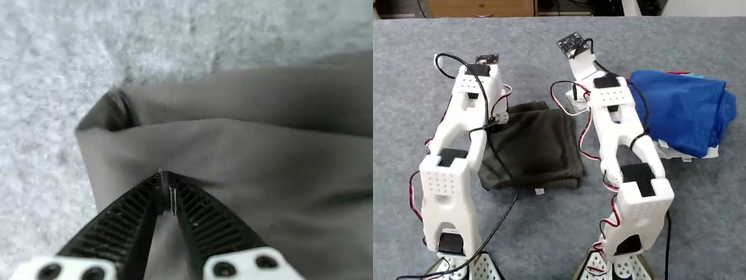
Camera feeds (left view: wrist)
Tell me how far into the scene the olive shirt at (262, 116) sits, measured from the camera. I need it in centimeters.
12.0 centimeters.
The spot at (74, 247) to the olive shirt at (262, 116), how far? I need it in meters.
0.091 meters.
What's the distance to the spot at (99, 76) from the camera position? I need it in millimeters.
118 millimeters.
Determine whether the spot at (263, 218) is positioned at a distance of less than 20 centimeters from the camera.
Yes.
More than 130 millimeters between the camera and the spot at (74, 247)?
No.
